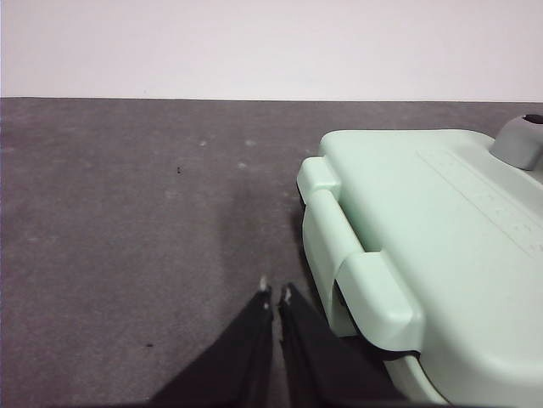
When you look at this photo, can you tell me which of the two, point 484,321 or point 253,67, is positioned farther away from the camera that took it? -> point 253,67
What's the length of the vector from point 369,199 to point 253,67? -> roughly 19.4in
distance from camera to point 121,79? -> roughly 25.3in
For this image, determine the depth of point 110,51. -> roughly 24.3in
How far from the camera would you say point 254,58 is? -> roughly 26.2in
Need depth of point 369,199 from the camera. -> roughly 9.9in
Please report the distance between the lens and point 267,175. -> roughly 17.9in
